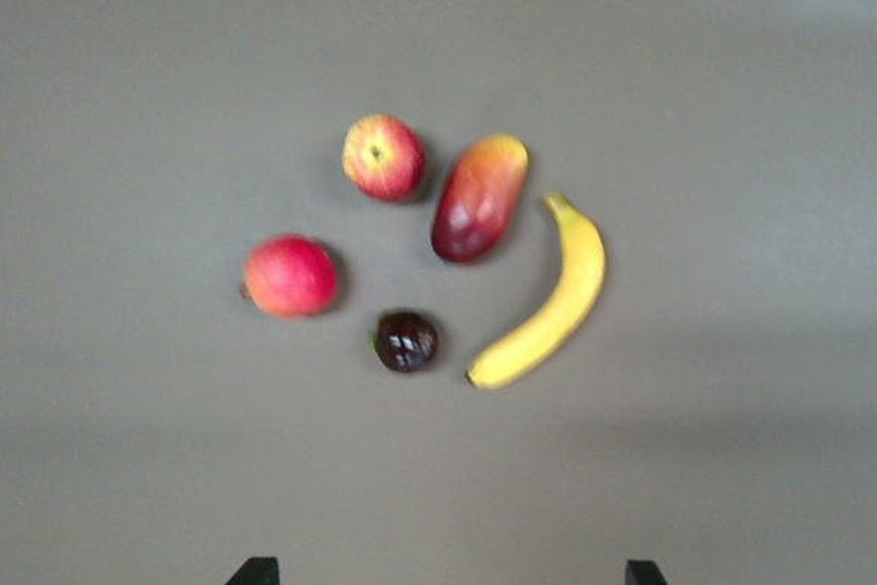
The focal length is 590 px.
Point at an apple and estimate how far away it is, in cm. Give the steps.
Pixel: (381, 150)
Edge pixels: (378, 198), (390, 115)
Size in pixels = √((390 − 378)² + (198 − 115)²) = 84 px
True size ≈ 6.9 cm
Distance from the camera = focal length × true size ÷ size in pixels = 590 × 6.9 ÷ 84 = 48.5 cm
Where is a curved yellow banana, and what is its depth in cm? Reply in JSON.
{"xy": [525, 346], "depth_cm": 53.6}
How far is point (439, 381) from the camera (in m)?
0.582
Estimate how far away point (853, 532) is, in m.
0.578
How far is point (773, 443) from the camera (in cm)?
57.0
